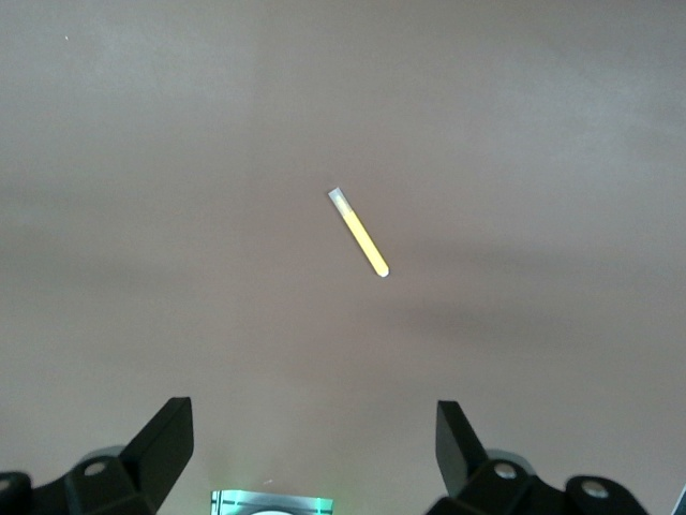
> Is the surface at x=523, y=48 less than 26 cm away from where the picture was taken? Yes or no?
no
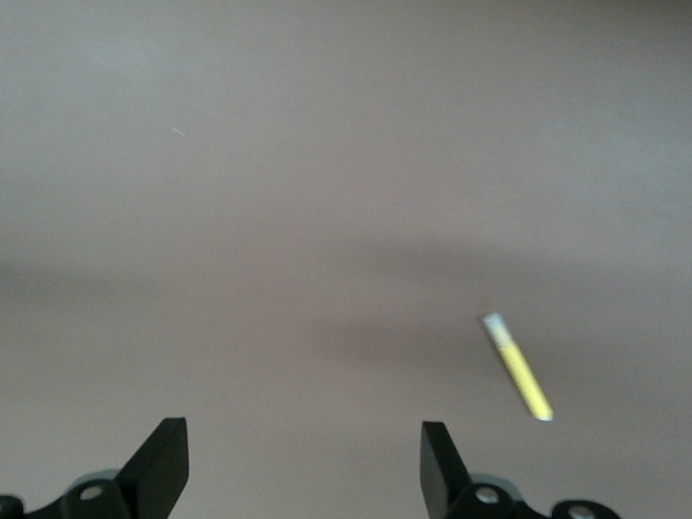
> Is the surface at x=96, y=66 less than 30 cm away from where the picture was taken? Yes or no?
no
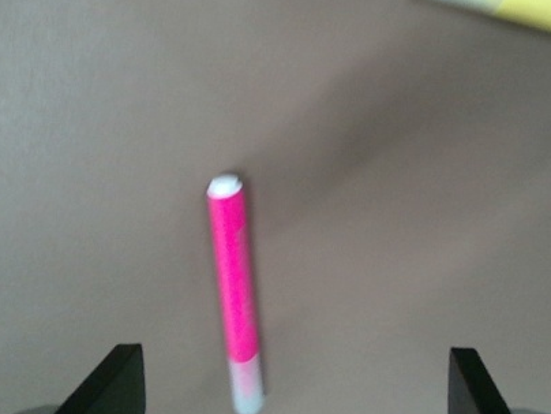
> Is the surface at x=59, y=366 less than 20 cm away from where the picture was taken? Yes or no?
no
